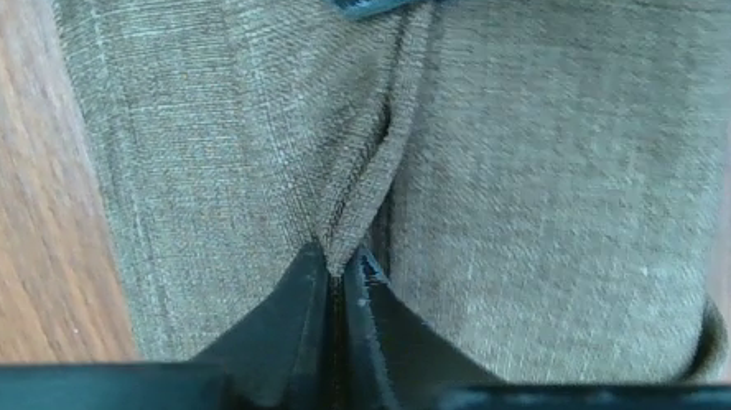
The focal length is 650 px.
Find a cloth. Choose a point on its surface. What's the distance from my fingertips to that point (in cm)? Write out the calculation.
Where the fingertips would meet: at (336, 258), depth ≈ 14.9 cm
Cloth: at (544, 112), depth ≈ 14.2 cm
Forward = object depth - fingertip depth = 14.2 - 14.9 = -0.7 cm
Right of the fingertips ≈ 4.6 cm
Down from the fingertips ≈ -3.3 cm
Distance = sqrt(forward^2 + right^2 + down^2) = sqrt((-0.7)^2 + 4.6^2 + (-3.3)^2) = 5.7 cm
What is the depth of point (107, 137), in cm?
15.7
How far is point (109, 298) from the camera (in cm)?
17.6
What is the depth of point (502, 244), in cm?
15.3
